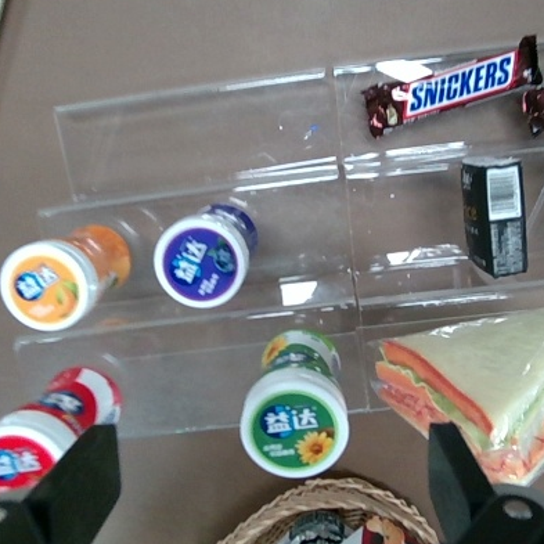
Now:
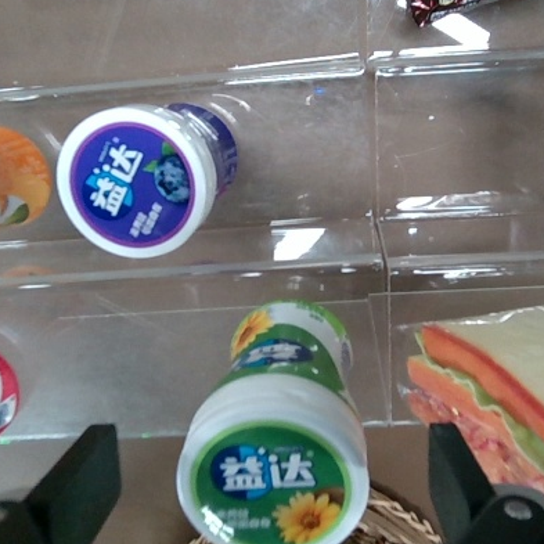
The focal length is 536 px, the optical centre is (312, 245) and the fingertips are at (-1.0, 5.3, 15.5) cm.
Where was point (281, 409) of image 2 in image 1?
[297, 384]
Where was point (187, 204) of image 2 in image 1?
[233, 273]
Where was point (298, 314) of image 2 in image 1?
[303, 337]
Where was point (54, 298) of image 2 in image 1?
[146, 337]
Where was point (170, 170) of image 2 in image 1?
[223, 254]
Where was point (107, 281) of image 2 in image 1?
[181, 324]
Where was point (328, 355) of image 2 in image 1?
[323, 360]
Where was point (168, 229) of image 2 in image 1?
[222, 289]
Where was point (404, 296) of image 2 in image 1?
[371, 325]
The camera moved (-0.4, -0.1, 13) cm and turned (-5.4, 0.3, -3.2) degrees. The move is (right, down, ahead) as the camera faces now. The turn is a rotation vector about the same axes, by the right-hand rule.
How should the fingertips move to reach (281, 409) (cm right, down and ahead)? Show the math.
Match in image 1: (297, 384)
Lens distortion: small
Without the rotation = (297, 384) rotated by (5.4, -0.3, 3.2) degrees = (288, 330)
Parallax in y = 330 - 409 = -79 px
Pixels from centre = 330 - 245 = 85 px
Depth = (focal length * move down - pixels from centre * move ahead) / parallax = (536 * (-0.1) - 85 * 13) / (-79) = (-53.6 - 1105) / (-79) = -1158.6 / (-79) = 14.7 cm
Right of the camera = (x - centre x) * depth / focal length = (281 - 312) * 14.7 / 536 = -0.9 cm
Down from the camera = (y - centre y) * depth / focal length = (409 - 245) * 14.7 / 536 = 4.5 cm
From the fingertips = (right, down, depth) - fingertips = (-0.9, 4.5, 14.7) - (-1.0, 5.3, 15.5) = (0.1, -0.8, -0.8) cm
Would the fingertips close on that exact spot? yes
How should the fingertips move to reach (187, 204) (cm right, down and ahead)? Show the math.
Match in image 1: (233, 273)
Lens distortion: small
Without the rotation = (233, 273) rotated by (5.4, -0.3, 3.2) degrees = (230, 218)
Parallax in x = 230 - 187 = 43 px
Pixels from centre = 230 - 312 = -82 px
Depth = (focal length * move right - pixels from centre * move ahead) / parallax = (536 * (-0.4) - (-82) * 13) / 43 = (-214.4 - (-1066)) / 43 = 851.6 / 43 = 19.8 cm
Right of the camera = (x - centre x) * depth / focal length = (187 - 312) * 19.8 / 536 = -4.6 cm
Down from the camera = (y - centre y) * depth / focal length = (204 - 245) * 19.8 / 536 = -1.5 cm
From the fingertips = (right, down, depth) - fingertips = (-4.6, -1.5, 19.8) - (-1.0, 5.3, 15.5) = (-3.6, -6.8, 4.3) cm
Would the fingertips close on that exact spot? no
